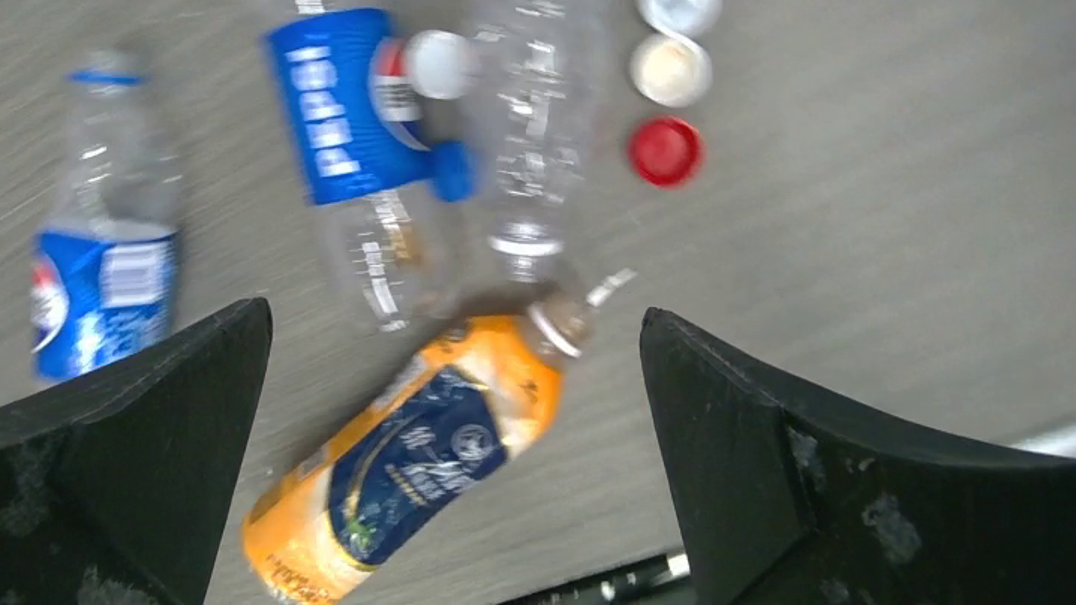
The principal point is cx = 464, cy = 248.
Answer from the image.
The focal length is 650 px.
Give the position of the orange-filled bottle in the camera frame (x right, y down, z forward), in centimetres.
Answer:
(-0.1, 8.0, 31.1)
